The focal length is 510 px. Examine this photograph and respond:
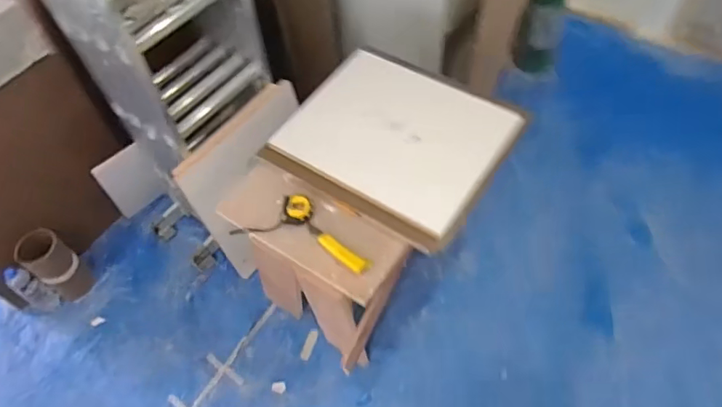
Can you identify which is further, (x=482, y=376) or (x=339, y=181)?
(x=482, y=376)

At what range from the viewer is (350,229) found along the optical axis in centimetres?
115.9

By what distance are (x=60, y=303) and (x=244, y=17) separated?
1.11 metres

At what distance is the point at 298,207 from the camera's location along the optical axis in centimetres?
113.8

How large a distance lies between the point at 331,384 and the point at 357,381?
7.6cm

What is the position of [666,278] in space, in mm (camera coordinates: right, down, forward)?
(973, 239, 1624)

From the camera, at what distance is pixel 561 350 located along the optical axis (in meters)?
1.46

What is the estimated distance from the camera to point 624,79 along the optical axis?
81.16 inches

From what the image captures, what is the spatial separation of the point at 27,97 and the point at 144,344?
0.79 metres

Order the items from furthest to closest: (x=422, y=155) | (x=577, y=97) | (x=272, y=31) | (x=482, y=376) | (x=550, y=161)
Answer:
(x=577, y=97) > (x=550, y=161) > (x=272, y=31) > (x=482, y=376) > (x=422, y=155)

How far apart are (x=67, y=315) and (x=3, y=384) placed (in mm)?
247

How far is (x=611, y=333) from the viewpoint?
1507 mm

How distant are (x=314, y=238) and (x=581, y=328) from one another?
88.1 centimetres

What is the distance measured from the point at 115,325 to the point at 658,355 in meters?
1.67

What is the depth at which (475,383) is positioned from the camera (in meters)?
1.42

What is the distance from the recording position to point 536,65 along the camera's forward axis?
7.141ft

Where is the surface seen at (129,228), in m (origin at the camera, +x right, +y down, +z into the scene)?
(-0.805, 0.086, 1.777)

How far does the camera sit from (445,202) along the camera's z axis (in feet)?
3.73

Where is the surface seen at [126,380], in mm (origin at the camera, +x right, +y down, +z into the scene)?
(-705, 531, 1535)

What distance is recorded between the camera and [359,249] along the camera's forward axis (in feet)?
3.70

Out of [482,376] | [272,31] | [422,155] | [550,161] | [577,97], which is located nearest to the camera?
[422,155]

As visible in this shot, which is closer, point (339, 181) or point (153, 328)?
point (339, 181)

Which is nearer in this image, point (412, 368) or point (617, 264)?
point (412, 368)
